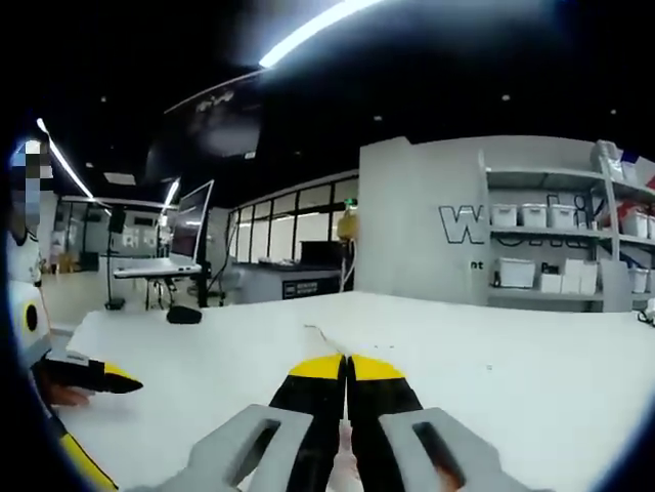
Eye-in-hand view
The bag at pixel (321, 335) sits 47.4 cm from the camera.
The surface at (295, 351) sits 38.0 cm from the camera.
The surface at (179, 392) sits 17.9 cm from the camera.
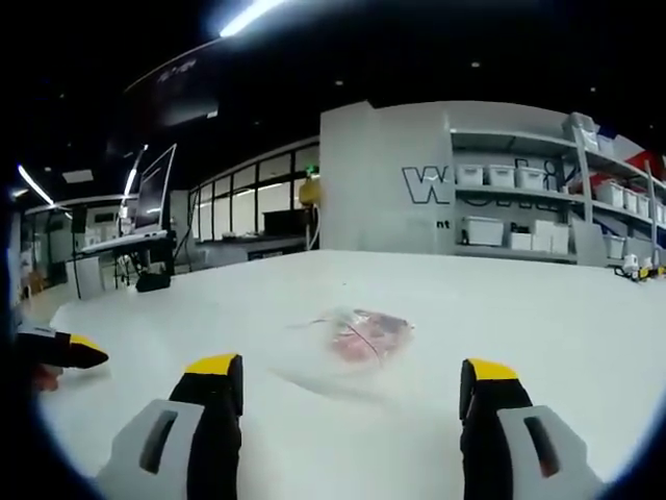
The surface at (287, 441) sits 9.5 cm from the camera.
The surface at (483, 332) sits 21.1 cm from the camera.
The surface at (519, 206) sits 191.7 cm from the camera.
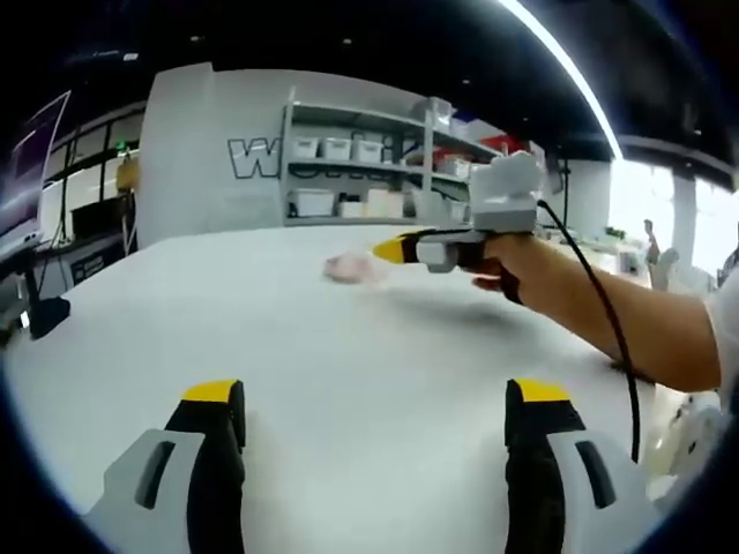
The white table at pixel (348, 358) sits 17.9 cm from the camera.
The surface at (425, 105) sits 254.9 cm from the camera.
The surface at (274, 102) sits 208.8 cm from the camera.
